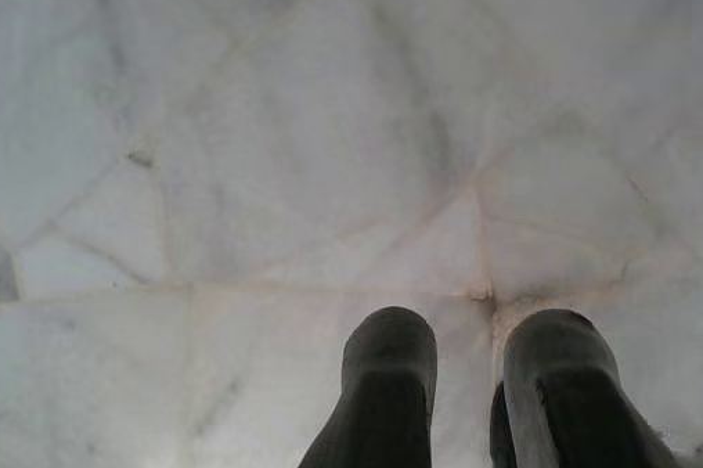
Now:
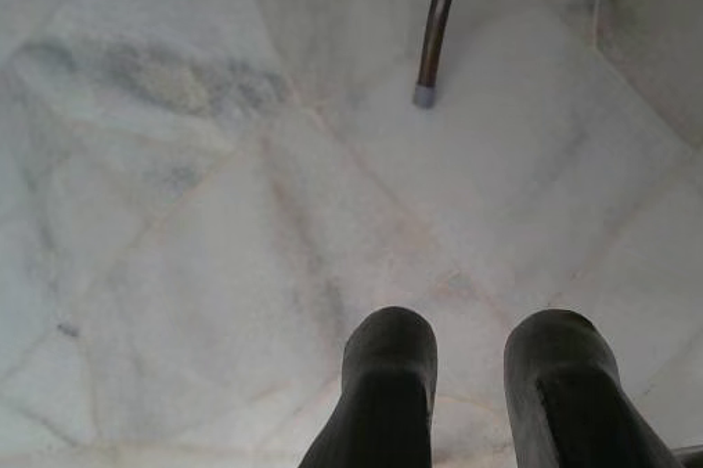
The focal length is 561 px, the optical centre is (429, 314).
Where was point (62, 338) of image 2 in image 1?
[134, 169]
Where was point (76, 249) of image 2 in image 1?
[153, 73]
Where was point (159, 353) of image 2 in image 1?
[244, 185]
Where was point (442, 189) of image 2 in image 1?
[555, 23]
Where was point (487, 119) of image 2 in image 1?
out of view
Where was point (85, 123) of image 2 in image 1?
out of view
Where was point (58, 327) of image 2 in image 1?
[129, 157]
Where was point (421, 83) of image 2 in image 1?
out of view
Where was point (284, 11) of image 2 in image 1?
out of view
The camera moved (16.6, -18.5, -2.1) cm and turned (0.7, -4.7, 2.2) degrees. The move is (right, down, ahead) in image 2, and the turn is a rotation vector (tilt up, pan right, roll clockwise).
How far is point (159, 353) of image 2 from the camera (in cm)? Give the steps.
In image 1: (244, 185)
Lens distortion: small
Corrected for the turn = (244, 185) rotated by (-0.7, 4.7, -2.2) degrees = (290, 201)
Shift in y = 201 - 353 = -152 px
Pixels from centre = 201 - 314 = -113 px
Depth = (focal length · move down - pixels from centre · move ahead) / shift = (561 · (-18.5) - (-113) · (-2.1)) / (-152) = (-10378.5 - 237.3) / (-152) = -10615.8 / (-152) = 69.8 cm
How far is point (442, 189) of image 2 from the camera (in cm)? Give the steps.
In image 1: (555, 23)
Lens distortion: small
Corrected for the turn = (555, 23) rotated by (-0.7, 4.7, -2.2) degrees = (592, 20)
Shift in y = 20 - 189 = -169 px
Pixels from centre = 20 - 314 = -294 px
Depth = (focal length · move down - pixels from centre · move ahead) / shift = (561 · (-18.5) - (-294) · (-2.1)) / (-169) = (-10378.5 - 617.4) / (-169) = -10995.9 / (-169) = 65.1 cm
